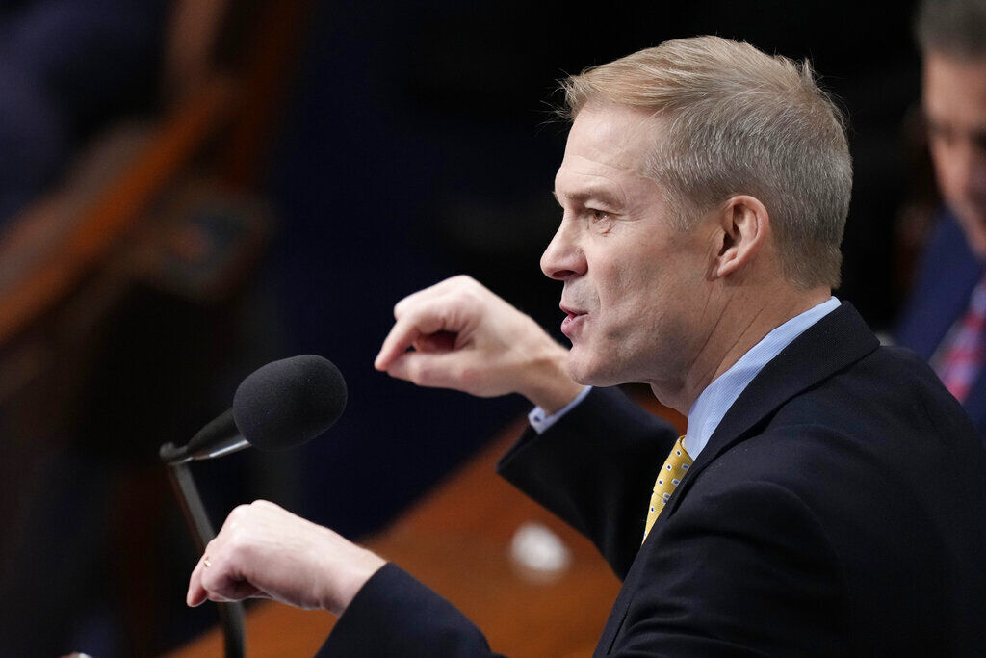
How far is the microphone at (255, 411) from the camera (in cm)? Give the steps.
Edge pixels: (161, 447), (347, 400)
Physical span across the line of sight ~ 12.4 cm
Apparent span = sqrt((347 - 161)**2 + (447 - 400)**2) = 192 px
Focal length ~ 7600 px
Depth = focal length * physical span / apparent span = 7600 * 12.4 / 192 = 490.8 cm
